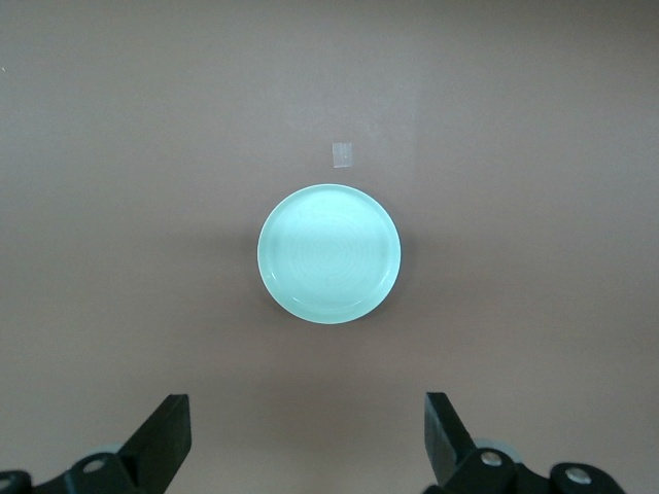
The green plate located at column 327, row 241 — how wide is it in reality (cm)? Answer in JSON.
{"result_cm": 18.4}
